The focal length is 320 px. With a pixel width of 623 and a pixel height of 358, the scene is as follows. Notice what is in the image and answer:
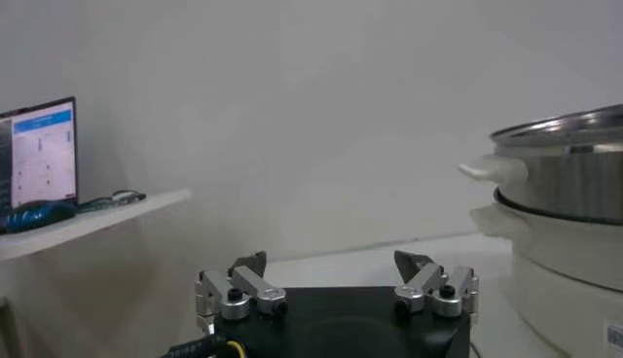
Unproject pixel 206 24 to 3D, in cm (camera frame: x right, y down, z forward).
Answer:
(-23.8, -34.7, 70.1)

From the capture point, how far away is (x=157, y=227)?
791 mm

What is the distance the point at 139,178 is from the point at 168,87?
0.234 metres

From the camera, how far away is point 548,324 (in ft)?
1.026

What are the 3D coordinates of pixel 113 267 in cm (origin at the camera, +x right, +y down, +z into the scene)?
(-52.7, 22.2, 83.0)

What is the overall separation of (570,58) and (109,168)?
103.0 cm

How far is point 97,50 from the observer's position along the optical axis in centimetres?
75.2

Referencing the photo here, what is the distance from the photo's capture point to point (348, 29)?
0.653 meters

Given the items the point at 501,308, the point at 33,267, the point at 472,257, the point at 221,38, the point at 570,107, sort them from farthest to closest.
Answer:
the point at 33,267 > the point at 221,38 > the point at 570,107 > the point at 472,257 > the point at 501,308

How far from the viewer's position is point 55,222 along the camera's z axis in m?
0.470

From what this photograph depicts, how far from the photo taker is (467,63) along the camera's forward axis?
0.624 meters

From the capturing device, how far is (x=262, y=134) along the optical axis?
71.4 centimetres

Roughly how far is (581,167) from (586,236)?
58 millimetres

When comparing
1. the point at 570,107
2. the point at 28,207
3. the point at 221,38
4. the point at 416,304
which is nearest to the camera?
the point at 416,304

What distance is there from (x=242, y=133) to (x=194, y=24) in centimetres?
26.3

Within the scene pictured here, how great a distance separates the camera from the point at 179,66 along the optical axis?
0.724 metres

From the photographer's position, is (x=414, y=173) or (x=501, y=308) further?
(x=414, y=173)

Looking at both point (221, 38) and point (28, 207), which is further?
point (221, 38)

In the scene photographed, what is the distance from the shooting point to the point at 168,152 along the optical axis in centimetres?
75.8

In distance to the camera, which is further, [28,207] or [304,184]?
[304,184]

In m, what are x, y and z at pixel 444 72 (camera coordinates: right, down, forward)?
(0.259, -0.218, 0.633)

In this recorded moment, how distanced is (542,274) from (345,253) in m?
0.429

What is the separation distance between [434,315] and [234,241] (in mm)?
667
